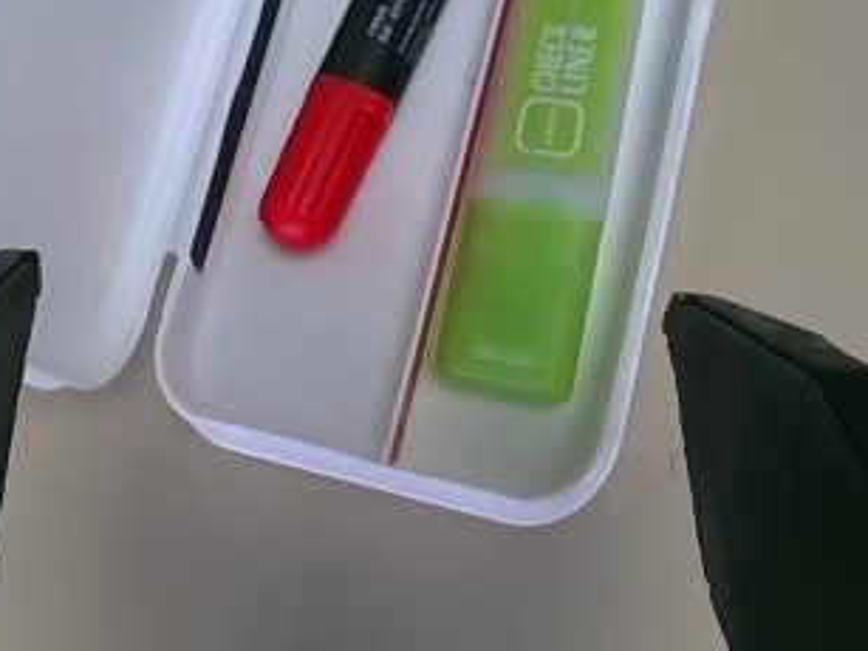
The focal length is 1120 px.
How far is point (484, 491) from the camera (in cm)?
19.7
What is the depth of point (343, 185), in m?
0.219
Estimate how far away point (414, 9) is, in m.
0.222
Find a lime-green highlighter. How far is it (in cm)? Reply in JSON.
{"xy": [535, 216], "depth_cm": 20.7}
